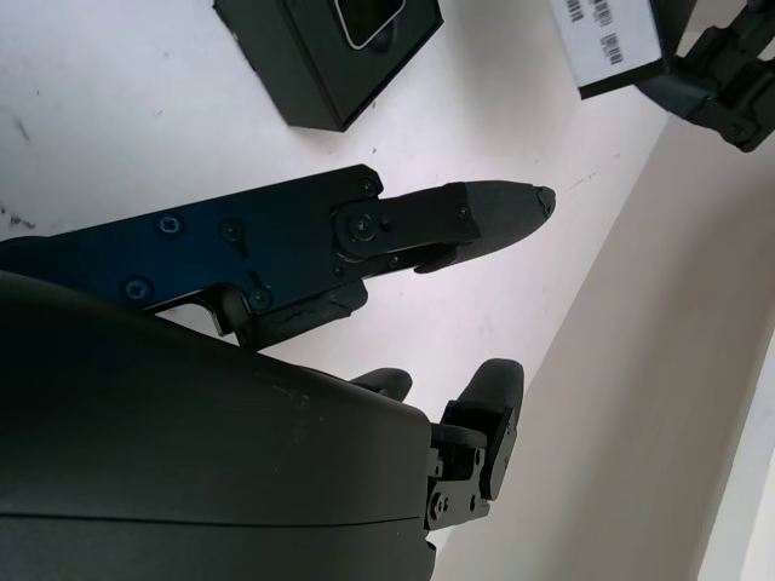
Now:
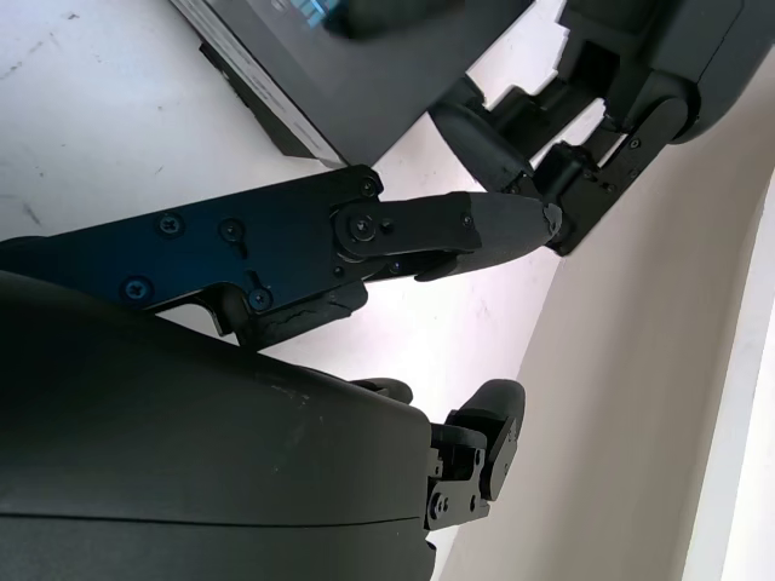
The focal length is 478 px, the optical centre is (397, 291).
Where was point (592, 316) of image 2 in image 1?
[610, 354]
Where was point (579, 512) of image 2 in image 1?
[576, 558]
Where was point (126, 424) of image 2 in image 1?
on the gripper
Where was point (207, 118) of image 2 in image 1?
[213, 75]
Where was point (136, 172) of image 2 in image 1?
[134, 114]
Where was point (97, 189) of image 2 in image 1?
[93, 123]
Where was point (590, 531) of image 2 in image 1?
out of view
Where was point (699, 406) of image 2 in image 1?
[716, 461]
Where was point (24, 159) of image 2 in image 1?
[23, 79]
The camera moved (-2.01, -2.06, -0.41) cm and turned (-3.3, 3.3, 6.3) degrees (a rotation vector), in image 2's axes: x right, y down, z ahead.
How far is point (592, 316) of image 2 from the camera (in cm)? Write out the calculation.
In image 1: (610, 354)
Lens distortion: small
Corrected for the turn = (610, 354) rotated by (3.3, -3.3, -6.3) degrees = (581, 304)
Shift in y = 304 - 316 = -12 px
Pixels from centre = 304 - 291 = 13 px
Depth = (focal length × move down - pixels from centre × move ahead) / shift = (478 × (-2.06) - 13 × (-0.41)) / (-12) = (-984.68 - (-5.33)) / (-12) = -979.35 / (-12) = 81.6 cm
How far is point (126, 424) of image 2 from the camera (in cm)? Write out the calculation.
In image 1: it moves with the camera, so can't triangulate
Depth by eye ≈ 5.2 cm
